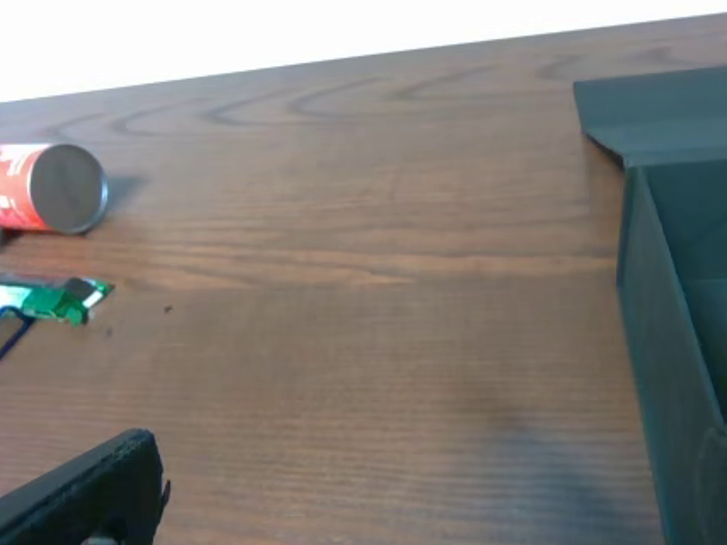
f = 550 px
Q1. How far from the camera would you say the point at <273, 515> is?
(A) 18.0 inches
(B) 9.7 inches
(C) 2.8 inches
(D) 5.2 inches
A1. B

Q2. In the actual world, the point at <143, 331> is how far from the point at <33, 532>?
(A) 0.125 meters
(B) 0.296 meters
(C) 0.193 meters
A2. B

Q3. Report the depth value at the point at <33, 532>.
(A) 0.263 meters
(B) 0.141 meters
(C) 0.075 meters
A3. C

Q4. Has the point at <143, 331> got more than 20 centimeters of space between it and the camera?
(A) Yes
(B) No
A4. A

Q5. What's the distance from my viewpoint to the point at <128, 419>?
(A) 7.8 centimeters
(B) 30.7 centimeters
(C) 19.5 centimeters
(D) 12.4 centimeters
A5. B

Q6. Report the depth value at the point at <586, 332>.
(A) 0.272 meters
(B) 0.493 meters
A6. A

